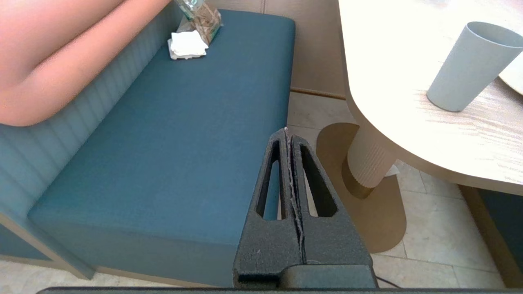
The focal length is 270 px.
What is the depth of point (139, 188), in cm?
63.1
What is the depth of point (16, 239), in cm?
67.8
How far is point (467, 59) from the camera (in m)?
0.37
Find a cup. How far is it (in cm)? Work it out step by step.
Position in the image: (469, 67)
Endpoints: (449, 53), (493, 79)
Span in pixels = √((493 - 449)² + (79 - 53)²) = 51 px
Actual span ≈ 6.9 cm
Distance = focal length · actual span / span in pixels = 270 · 6.9 / 51 = 36.5 cm
